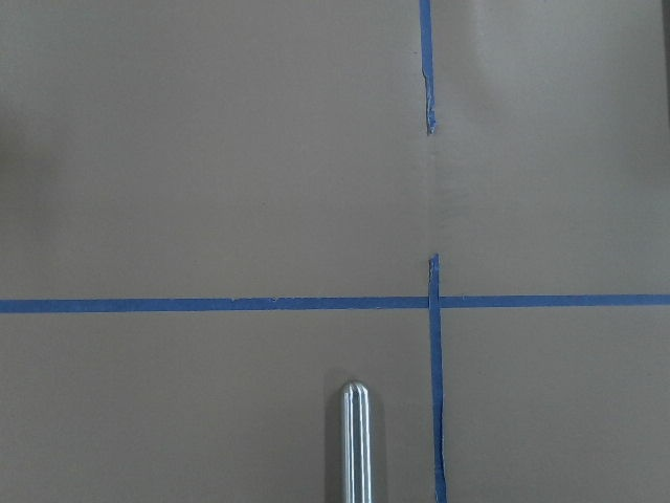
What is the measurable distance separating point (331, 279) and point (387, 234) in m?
0.06

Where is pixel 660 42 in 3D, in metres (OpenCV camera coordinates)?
(0.319, -0.209, 0.476)

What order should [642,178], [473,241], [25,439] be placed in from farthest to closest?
1. [642,178]
2. [473,241]
3. [25,439]

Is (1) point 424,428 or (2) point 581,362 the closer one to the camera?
(1) point 424,428

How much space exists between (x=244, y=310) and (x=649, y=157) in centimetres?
40.0

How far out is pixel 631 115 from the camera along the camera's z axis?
1.513 feet

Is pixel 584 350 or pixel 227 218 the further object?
pixel 584 350

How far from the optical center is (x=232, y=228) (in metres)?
0.39

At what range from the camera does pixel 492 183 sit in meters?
0.43

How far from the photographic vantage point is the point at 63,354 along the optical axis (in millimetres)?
361

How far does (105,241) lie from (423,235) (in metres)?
0.26

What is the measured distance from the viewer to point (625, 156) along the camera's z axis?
45.5cm

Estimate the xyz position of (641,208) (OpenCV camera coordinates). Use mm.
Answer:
(284, -43, 452)

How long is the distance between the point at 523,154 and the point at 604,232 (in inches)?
4.04

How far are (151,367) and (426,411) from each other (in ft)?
0.72

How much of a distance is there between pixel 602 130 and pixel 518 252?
0.481ft

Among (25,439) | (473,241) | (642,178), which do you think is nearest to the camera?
(25,439)

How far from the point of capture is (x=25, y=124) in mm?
374

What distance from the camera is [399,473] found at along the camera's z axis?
0.39m

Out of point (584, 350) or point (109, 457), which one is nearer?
point (109, 457)

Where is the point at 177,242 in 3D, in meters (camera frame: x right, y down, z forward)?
(-0.124, -0.009, 0.383)

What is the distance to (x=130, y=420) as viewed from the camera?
36.3 cm

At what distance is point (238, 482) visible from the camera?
0.37 m
